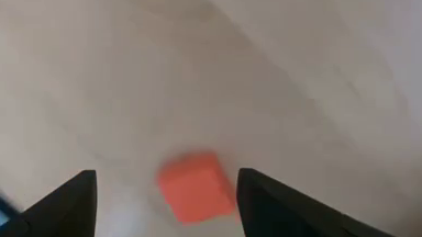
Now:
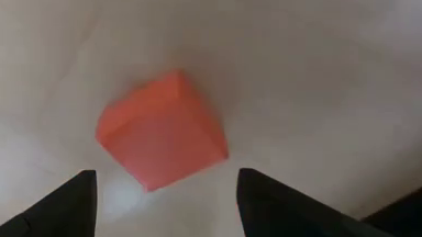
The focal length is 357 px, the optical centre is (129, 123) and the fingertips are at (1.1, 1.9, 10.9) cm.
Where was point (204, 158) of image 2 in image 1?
[223, 206]
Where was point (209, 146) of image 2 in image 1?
[224, 200]
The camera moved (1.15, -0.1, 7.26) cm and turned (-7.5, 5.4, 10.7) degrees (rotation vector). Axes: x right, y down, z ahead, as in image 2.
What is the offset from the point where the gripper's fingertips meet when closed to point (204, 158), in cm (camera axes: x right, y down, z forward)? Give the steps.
Same point in image 1: (223, 206)
Lens distortion: small
Corrected for the turn = (223, 206) rotated by (7.5, -5.4, -10.7) degrees = (195, 142)
Parallax in y = 142 - 158 = -16 px
Pixels from centre = 142 - 123 = 19 px
Depth = (focal length * move down - pixels from centre * move ahead) / parallax = (357 * (-0.1) - 19 * 7.26) / (-16) = (-35.7 - 137.94) / (-16) = -173.64 / (-16) = 10.9 cm
Right of the camera = (x - centre x) * depth / focal length = (204 - 129) * 10.9 / 357 = 2.3 cm
Down from the camera = (y - centre y) * depth / focal length = (158 - 123) * 10.9 / 357 = 1.1 cm
From the fingertips = (right, down, depth) - fingertips = (2.3, 1.1, 10.9) - (1.1, 1.9, 10.9) = (1.2, -0.8, 0.0) cm
Between the fingers? yes
